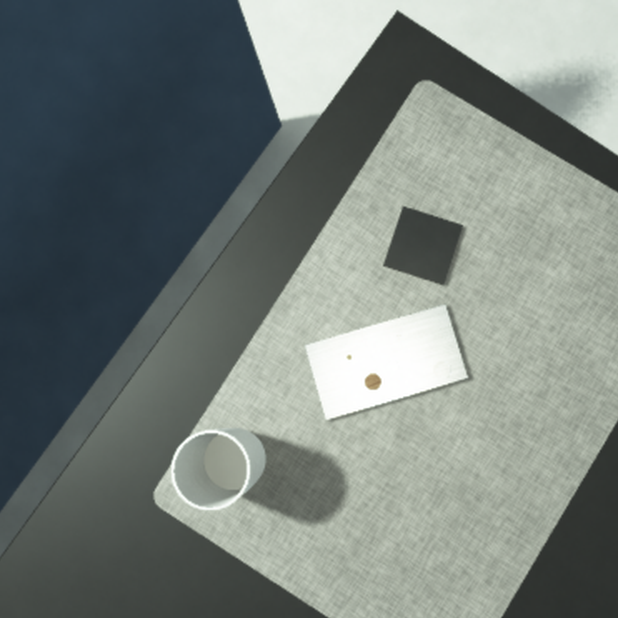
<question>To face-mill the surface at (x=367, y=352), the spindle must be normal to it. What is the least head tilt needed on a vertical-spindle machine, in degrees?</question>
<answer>About 0°.</answer>
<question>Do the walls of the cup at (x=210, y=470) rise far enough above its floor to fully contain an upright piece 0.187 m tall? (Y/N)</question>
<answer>N.</answer>
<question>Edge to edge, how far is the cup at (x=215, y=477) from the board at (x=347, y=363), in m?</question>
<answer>About 0.072 m.</answer>
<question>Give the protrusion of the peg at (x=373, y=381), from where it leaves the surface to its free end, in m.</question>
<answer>About 0.012 m.</answer>
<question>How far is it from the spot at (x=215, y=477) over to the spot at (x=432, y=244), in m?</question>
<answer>About 0.337 m.</answer>
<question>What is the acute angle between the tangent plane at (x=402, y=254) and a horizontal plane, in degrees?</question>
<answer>About 0°.</answer>
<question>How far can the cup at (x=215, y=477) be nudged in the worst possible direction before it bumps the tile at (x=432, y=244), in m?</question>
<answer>About 0.226 m.</answer>
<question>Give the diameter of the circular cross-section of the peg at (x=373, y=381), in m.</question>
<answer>About 0.018 m.</answer>
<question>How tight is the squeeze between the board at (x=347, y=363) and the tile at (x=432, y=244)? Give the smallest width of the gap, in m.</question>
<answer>About 0.021 m.</answer>
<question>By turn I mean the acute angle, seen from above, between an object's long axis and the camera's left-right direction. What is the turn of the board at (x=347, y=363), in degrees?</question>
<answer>About 16°.</answer>
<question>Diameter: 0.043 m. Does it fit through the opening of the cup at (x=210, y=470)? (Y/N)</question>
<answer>Y.</answer>
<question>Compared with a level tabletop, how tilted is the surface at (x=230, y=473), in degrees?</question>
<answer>About 0°.</answer>
